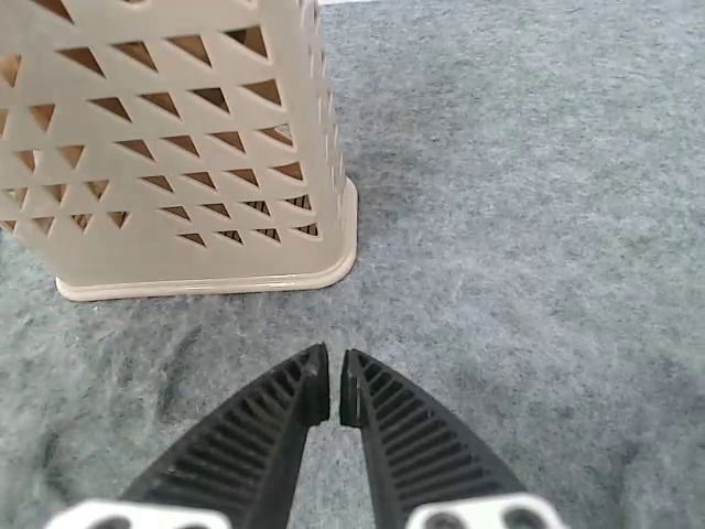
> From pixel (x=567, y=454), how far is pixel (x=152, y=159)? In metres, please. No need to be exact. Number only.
0.17
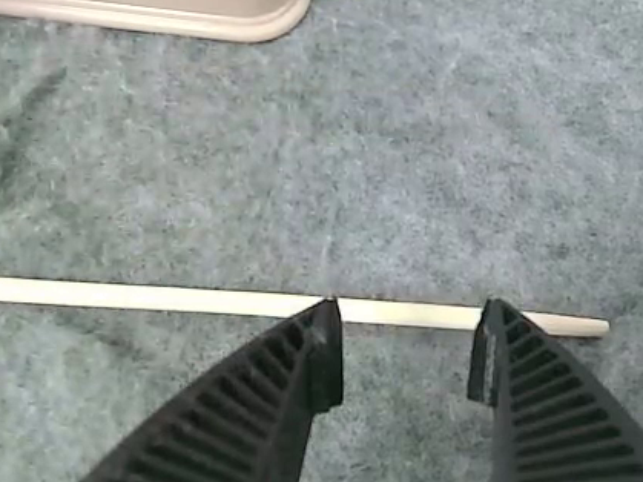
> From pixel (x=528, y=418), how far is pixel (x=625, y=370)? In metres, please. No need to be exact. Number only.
0.09
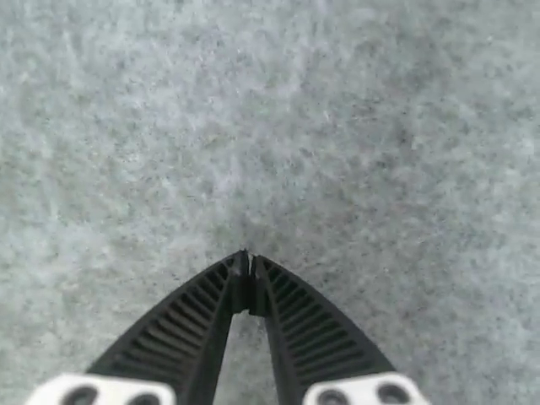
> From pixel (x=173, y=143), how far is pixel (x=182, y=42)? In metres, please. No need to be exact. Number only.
0.04
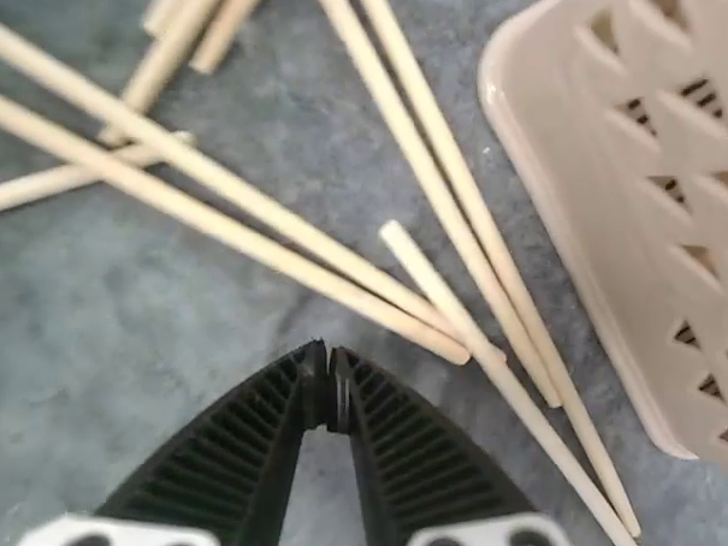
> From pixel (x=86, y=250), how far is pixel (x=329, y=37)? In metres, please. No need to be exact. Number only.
0.08
